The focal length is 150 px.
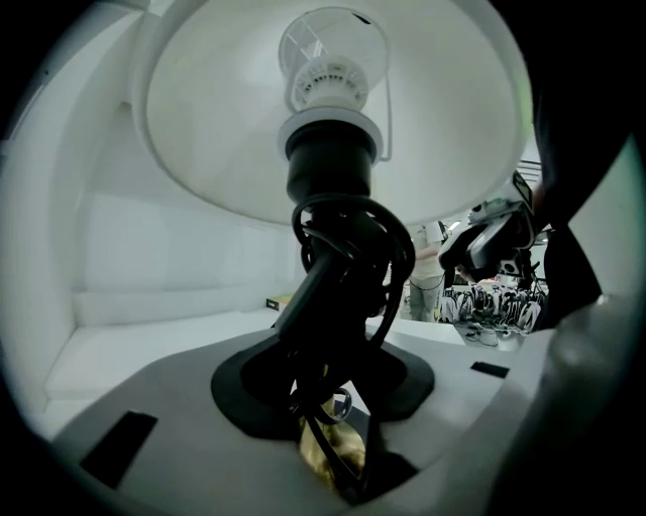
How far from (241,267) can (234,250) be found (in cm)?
5.8

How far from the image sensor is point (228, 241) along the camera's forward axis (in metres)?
0.410

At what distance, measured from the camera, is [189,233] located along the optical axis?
309 millimetres

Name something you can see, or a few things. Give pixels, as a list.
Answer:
- stem (328, 263)
- brass collar (349, 439)

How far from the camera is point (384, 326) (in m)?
0.076

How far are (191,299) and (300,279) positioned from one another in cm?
44.0

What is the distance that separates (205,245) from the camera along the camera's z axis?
1.141ft

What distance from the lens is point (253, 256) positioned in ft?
1.595

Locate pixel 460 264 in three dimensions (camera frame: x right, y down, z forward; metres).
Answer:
(0.198, 0.012, 0.176)

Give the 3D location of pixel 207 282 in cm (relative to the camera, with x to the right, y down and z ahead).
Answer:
(-31.1, 7.0, 34.7)

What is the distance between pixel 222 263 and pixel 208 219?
0.131 m

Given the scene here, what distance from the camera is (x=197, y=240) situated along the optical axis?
32.8cm

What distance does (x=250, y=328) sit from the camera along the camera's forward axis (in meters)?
0.314

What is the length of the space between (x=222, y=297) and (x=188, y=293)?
95 mm

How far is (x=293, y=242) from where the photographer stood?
65.7cm
